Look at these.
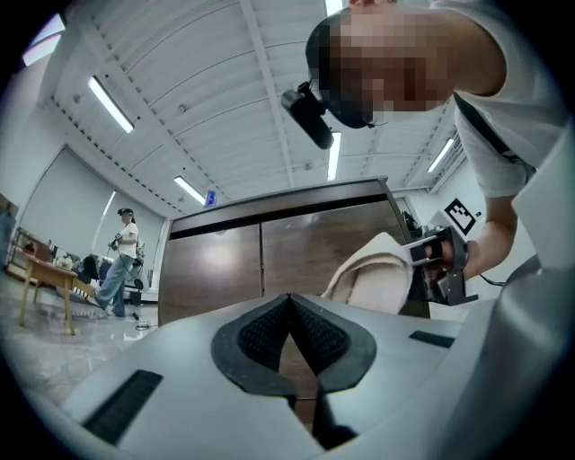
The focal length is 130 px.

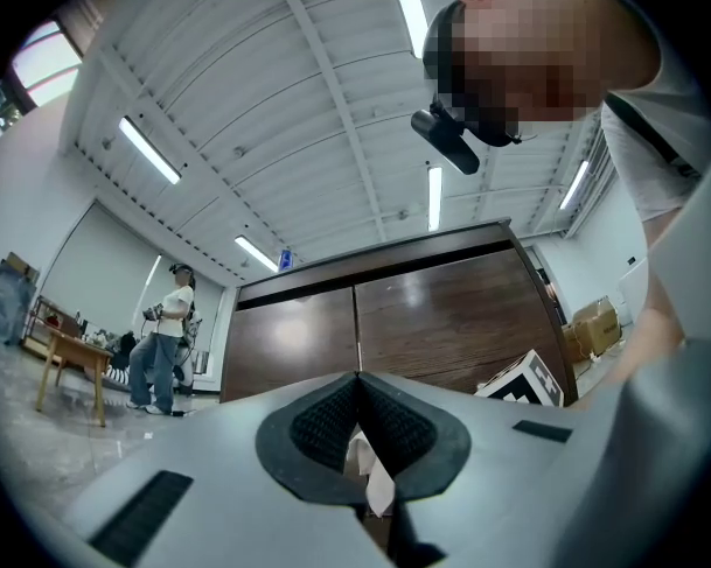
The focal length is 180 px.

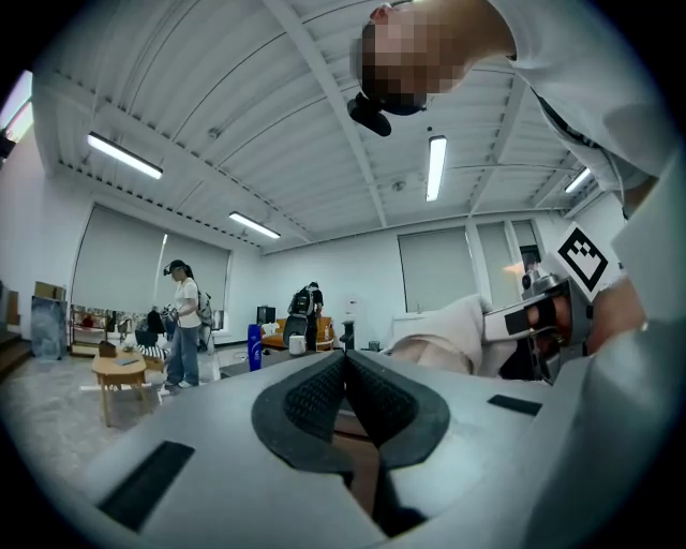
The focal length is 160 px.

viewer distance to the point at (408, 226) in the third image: 3790 millimeters.
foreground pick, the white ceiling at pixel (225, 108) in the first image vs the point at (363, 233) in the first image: The point at (363, 233) in the first image.
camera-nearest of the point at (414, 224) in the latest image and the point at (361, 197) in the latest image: The point at (361, 197) in the latest image.
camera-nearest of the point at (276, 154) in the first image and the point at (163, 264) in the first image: The point at (163, 264) in the first image.
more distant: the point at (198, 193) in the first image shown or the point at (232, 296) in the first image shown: The point at (198, 193) in the first image shown.
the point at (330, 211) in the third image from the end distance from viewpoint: 352 millimeters.
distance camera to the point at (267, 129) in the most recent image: 1455 millimeters.
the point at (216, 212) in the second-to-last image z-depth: 2603 millimeters.
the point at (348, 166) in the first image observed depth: 3232 millimeters.
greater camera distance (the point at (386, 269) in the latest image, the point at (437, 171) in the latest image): The point at (386, 269) in the latest image.
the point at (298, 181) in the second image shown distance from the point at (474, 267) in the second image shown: 2814 millimeters.
